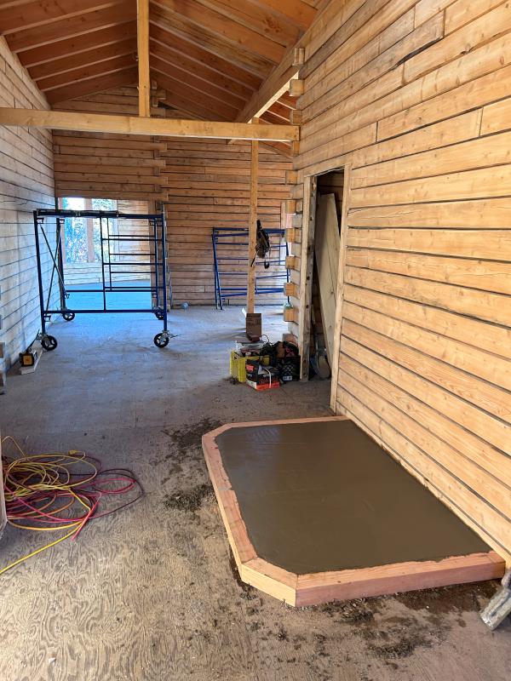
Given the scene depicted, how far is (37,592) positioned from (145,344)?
5.04 meters

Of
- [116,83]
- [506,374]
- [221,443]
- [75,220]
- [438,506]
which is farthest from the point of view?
[75,220]

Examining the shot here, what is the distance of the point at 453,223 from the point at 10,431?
3673 millimetres

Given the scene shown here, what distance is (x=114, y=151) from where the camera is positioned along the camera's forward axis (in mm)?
9203

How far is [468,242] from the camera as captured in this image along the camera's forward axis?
8.05ft

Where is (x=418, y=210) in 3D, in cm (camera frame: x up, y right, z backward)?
(79, 99, -291)

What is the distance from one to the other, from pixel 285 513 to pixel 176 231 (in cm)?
850

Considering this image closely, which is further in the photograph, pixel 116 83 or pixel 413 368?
pixel 116 83

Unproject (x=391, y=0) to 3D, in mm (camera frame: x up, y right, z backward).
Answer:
(2288, 914, -3219)

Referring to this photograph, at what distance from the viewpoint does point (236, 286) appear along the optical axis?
10.8 metres

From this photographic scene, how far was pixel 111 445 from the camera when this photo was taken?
3.76 meters

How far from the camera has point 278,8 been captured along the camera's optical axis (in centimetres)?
466

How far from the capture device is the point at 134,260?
49.9 ft

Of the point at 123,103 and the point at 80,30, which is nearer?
the point at 80,30

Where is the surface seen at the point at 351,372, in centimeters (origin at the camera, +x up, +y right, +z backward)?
(-27, 81, -403)

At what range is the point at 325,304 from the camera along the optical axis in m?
5.41

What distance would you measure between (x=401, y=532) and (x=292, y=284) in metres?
3.66

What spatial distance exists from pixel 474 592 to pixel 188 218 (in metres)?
9.23

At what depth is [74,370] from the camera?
570 centimetres

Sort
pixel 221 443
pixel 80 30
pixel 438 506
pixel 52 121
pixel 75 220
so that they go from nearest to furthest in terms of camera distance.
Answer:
pixel 438 506
pixel 221 443
pixel 52 121
pixel 80 30
pixel 75 220

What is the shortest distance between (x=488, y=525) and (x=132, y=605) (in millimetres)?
1746

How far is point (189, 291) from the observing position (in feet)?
34.7

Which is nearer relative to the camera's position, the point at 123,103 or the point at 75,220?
the point at 123,103
